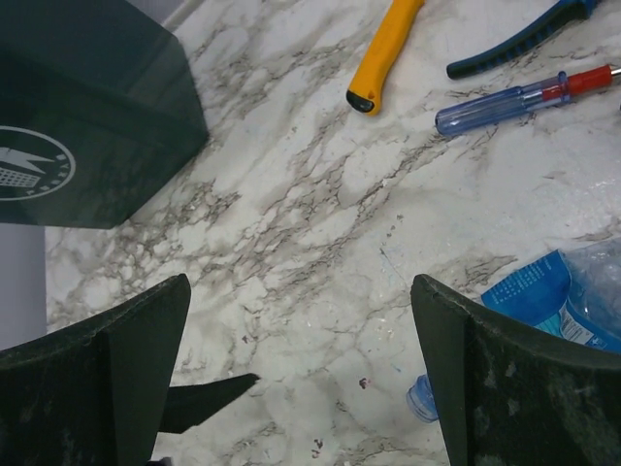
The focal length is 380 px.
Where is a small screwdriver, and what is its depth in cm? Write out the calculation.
Pixel: (518, 101)
Edge pixels: (524, 86), (533, 112)
Apparent size = √((533 − 524)² + (112 − 86)²) = 28 px
Real size ≈ 2.0 cm
Depth = focal length × real size / apparent size = 380 × 2.0 / 28 = 27.1 cm
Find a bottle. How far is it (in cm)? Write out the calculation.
Pixel: (419, 397)
Edge pixels: (416, 382), (426, 422)
Apparent size = √((426 − 416)² + (422 − 382)²) = 41 px
Real size ≈ 3.3 cm
Depth = focal length × real size / apparent size = 380 × 3.3 / 41 = 30.6 cm
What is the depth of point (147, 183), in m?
0.534
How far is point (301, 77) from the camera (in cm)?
43.4
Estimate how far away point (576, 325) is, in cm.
22.2
